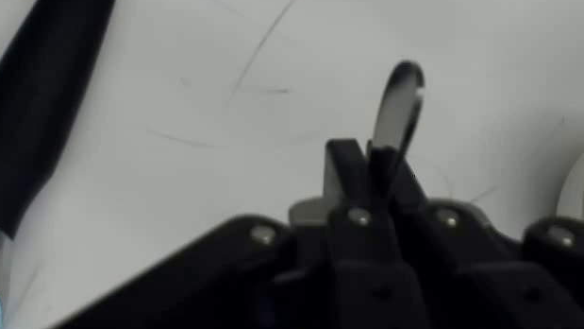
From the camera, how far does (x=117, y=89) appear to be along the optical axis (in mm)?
283

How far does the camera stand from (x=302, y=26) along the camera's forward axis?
31.6 centimetres

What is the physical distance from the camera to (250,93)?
304 millimetres

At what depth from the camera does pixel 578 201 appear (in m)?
0.311

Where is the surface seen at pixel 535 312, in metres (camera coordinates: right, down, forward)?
(0.033, 0.020, 0.099)

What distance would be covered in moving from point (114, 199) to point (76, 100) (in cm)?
4.3

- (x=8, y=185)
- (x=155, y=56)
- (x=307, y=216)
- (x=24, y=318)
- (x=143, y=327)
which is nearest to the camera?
(x=143, y=327)

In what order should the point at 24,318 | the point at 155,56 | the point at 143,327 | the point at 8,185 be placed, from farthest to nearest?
1. the point at 155,56
2. the point at 24,318
3. the point at 8,185
4. the point at 143,327

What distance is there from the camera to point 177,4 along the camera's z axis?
296 millimetres

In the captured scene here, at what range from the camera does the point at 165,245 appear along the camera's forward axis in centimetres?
28.4

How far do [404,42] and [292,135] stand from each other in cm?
7.5

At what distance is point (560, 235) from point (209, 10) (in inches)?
8.28

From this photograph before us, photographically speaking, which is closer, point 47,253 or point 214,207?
point 47,253

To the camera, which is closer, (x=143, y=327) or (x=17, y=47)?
(x=143, y=327)

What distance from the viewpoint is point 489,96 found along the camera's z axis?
0.346 metres

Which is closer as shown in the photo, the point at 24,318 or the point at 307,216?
the point at 307,216

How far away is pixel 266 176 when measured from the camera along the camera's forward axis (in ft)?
0.990

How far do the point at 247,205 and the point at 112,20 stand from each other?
0.321ft

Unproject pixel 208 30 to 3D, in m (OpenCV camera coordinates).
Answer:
(-0.037, -0.059, 0.300)

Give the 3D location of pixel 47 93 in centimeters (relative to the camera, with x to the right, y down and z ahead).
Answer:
(-9.2, -2.7, 25.3)

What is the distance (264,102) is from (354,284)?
0.209 metres

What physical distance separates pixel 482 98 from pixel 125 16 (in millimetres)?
176

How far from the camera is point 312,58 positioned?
0.316 meters
